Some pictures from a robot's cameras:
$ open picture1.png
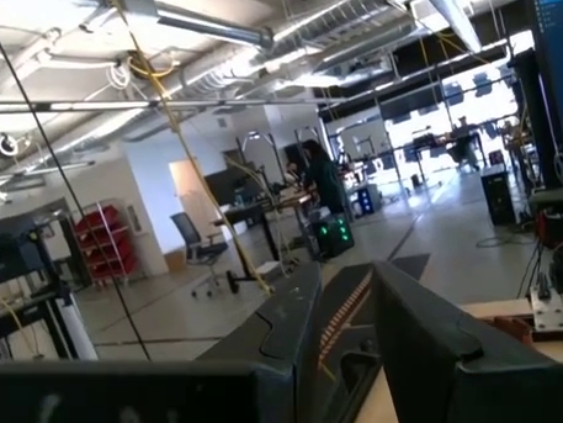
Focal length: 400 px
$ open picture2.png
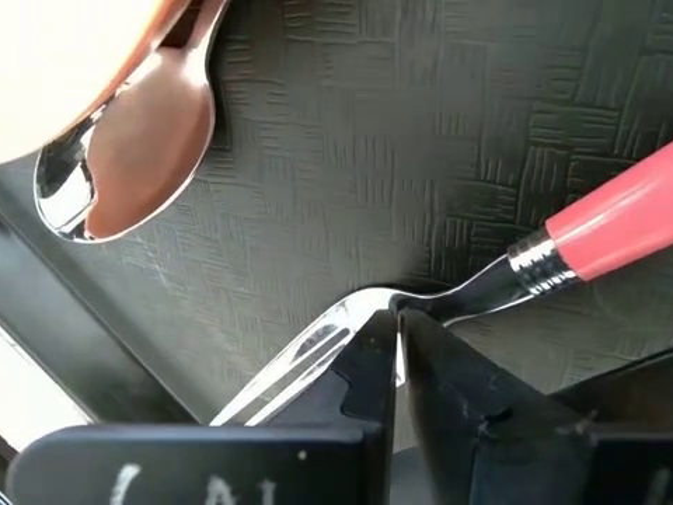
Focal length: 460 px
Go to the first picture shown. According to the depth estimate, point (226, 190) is 4.5 meters from the camera.
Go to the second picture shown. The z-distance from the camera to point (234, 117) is 0.1 meters.
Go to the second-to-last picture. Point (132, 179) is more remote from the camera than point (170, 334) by 2.0 meters.
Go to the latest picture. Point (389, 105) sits 0.1 meters from the camera.
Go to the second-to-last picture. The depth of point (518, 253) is 3.0 meters.
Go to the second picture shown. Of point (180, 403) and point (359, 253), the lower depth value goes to point (359, 253).
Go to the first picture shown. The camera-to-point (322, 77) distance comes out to 5.6 meters.
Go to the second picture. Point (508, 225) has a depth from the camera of 0.1 meters.
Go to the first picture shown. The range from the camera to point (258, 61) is 4.8 meters.
